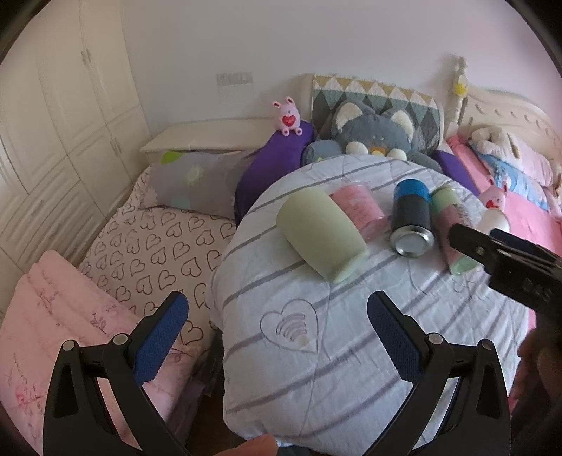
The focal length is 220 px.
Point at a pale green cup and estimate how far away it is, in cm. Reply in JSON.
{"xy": [321, 234], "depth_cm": 22.9}
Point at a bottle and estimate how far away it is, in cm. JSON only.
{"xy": [448, 217], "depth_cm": 24.8}
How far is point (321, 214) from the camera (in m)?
0.239
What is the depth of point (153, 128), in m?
1.515
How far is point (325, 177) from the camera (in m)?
0.394
